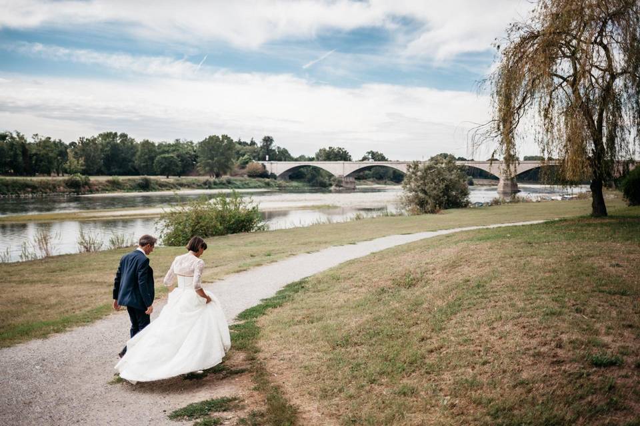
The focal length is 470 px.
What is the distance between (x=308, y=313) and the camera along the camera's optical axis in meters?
10.1

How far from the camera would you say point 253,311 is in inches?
425

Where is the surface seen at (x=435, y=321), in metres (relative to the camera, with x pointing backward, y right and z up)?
(-8.05, 1.98, -1.86)

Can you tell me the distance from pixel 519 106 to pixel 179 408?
13.6m

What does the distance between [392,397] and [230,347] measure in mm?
3025

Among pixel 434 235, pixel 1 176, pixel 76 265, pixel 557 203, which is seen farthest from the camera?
pixel 1 176

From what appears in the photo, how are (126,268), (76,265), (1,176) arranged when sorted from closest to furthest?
(126,268), (76,265), (1,176)

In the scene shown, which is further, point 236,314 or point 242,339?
point 236,314

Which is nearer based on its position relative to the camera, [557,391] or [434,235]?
[557,391]

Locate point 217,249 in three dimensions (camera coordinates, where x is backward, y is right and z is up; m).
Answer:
(-21.41, -4.68, -1.66)

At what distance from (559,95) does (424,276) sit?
25.8 ft

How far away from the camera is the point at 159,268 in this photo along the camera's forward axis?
16.9m

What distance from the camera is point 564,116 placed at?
45.9 feet

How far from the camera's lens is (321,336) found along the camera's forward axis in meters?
8.50

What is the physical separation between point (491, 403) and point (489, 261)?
201 inches

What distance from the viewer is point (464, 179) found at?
4150 cm

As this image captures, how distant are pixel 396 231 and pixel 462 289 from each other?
647 inches

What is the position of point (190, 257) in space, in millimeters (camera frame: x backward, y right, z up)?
(-7020, -1947, -676)

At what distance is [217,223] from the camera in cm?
2769

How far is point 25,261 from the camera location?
19.4m

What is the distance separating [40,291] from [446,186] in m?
33.7

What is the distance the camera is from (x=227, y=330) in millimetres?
7344

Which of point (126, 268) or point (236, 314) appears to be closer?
point (126, 268)
